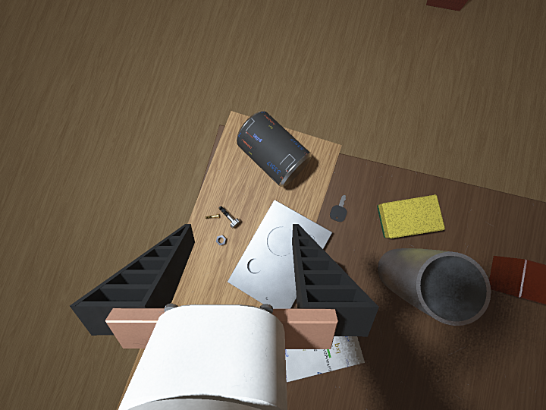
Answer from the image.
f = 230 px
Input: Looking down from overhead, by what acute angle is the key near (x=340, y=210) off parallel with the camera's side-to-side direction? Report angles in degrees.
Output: 69°
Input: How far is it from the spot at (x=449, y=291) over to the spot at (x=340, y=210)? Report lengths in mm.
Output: 187 mm
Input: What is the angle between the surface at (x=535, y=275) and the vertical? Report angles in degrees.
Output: 90°
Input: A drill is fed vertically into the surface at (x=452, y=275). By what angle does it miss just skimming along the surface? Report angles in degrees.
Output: 1°
